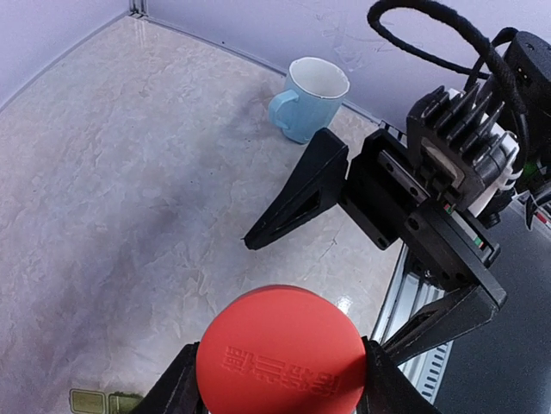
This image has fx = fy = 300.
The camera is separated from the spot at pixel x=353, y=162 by 0.18 m.
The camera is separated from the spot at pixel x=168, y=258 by 0.34 m.
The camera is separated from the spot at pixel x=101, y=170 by 0.37 m.
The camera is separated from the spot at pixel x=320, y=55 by 0.54 m.
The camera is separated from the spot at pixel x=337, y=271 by 0.38 m.
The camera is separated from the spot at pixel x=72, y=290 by 0.30 m.
